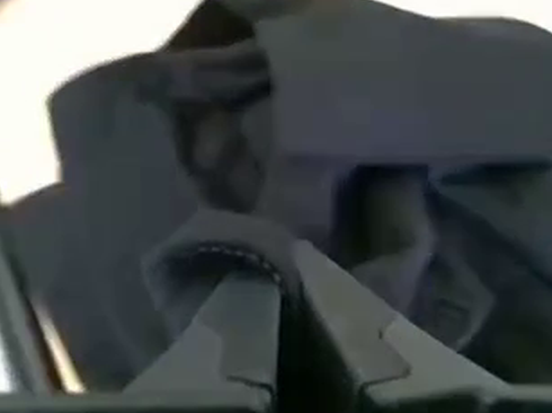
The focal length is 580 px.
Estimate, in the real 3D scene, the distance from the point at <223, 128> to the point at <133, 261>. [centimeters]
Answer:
7.6
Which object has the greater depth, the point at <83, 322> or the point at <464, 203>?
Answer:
point at <83, 322>
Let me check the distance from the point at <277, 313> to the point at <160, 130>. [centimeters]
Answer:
21.8
